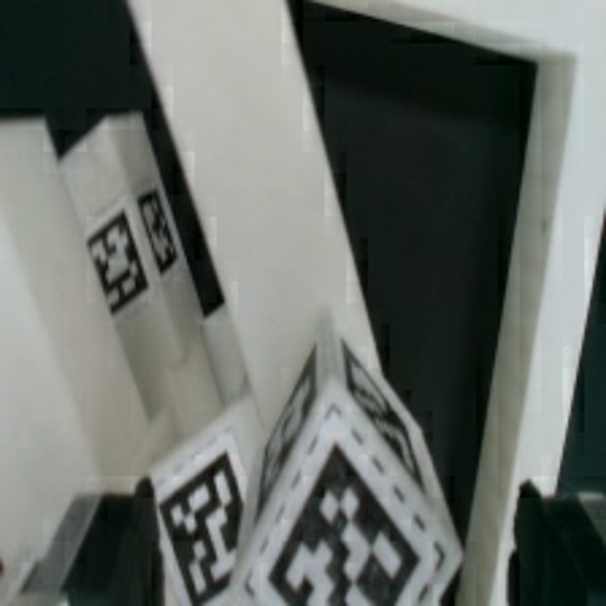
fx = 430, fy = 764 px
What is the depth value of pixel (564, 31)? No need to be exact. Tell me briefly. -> About 0.16 m from the camera.
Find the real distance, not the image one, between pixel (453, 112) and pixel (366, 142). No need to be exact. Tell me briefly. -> 0.04 m
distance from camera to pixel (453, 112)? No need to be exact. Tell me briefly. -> 0.20 m from the camera.
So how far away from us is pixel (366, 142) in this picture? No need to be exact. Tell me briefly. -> Maybe 0.20 m.
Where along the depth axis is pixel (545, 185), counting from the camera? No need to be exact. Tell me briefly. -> Somewhere near 0.18 m.
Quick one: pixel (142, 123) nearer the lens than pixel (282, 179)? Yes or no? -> No.
